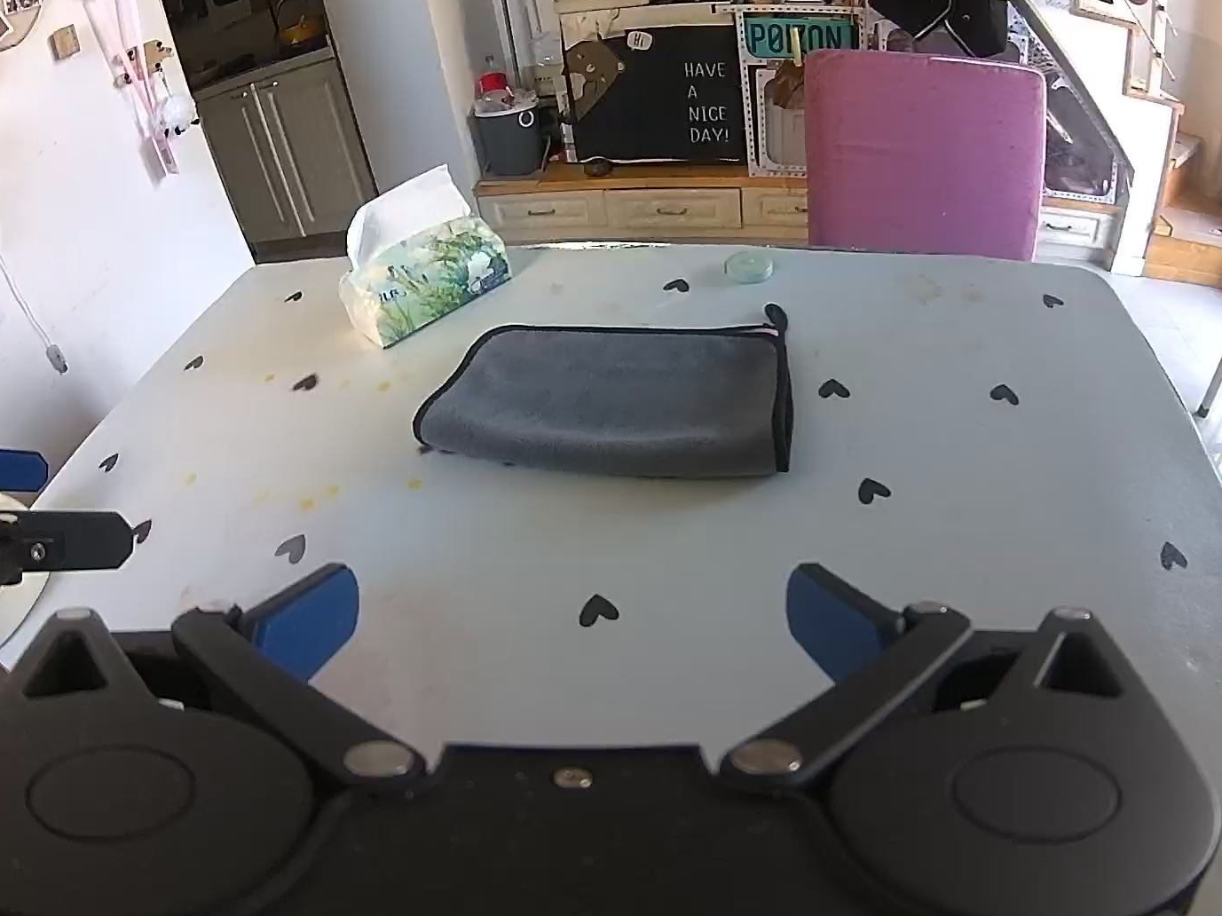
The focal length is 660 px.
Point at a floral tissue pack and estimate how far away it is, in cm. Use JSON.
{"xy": [422, 256], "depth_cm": 68.0}
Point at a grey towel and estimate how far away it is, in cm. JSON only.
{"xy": [595, 400], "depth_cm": 55.0}
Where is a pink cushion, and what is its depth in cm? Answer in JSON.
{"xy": [926, 156], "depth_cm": 161.6}
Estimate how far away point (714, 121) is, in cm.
204.4
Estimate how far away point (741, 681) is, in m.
0.35
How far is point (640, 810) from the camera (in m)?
0.05
